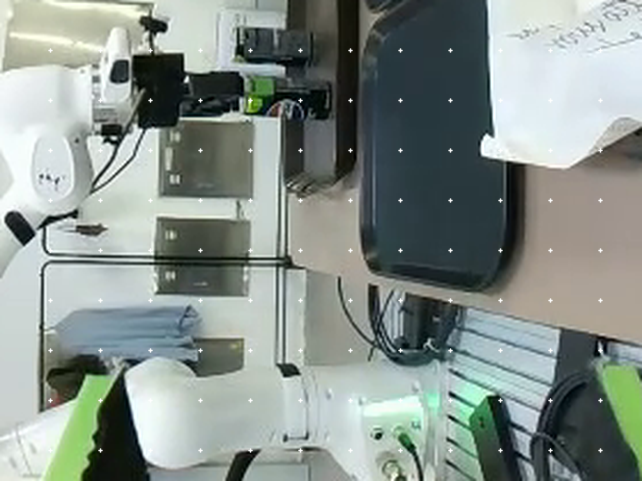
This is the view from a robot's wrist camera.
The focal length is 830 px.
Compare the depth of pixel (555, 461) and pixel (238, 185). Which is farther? pixel (238, 185)
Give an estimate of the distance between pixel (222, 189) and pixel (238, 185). 0.07 m
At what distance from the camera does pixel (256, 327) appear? 3.48 m
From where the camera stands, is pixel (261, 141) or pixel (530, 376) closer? pixel (530, 376)
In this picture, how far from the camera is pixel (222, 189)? 3.41 m
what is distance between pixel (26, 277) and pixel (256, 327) 0.98 m
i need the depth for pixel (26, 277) 3.29 m
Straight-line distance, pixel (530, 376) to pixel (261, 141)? 2.69 m
